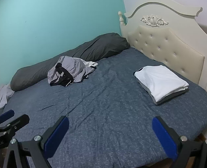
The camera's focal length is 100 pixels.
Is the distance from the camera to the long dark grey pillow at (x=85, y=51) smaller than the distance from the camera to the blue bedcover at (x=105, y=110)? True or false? False.
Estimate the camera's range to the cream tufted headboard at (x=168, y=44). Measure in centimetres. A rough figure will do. Roughly 63 centimetres.
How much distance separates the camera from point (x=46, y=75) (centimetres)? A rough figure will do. Roughly 115 centimetres.
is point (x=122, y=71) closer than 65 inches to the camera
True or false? True.
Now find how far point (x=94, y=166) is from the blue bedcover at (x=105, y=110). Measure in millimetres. Roughly 331 millimetres.
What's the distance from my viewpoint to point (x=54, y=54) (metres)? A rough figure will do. Roughly 1.34 metres.
